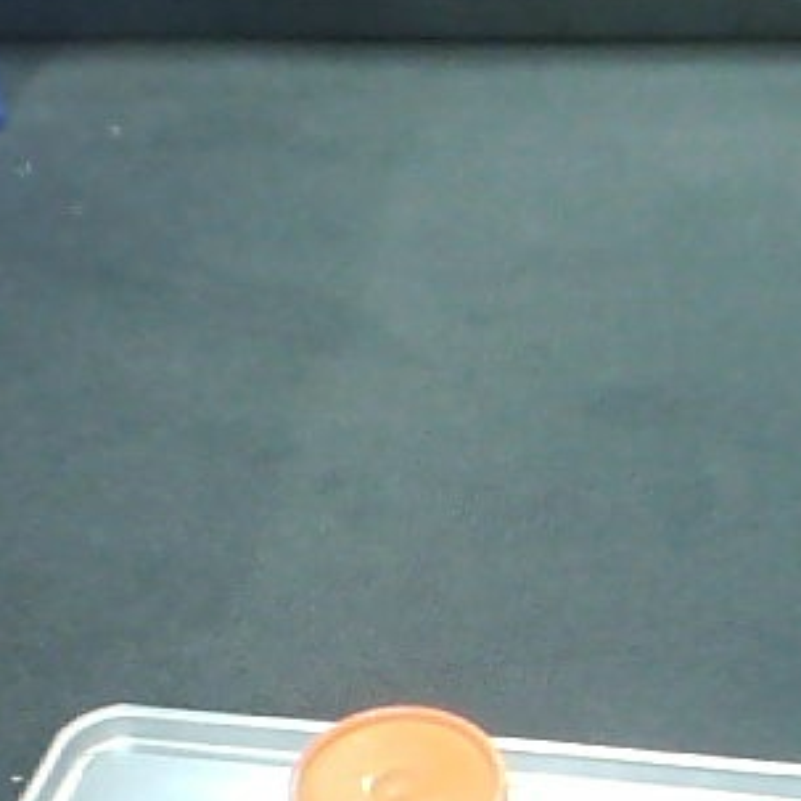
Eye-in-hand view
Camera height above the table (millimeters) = 275
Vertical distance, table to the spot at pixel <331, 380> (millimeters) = 0
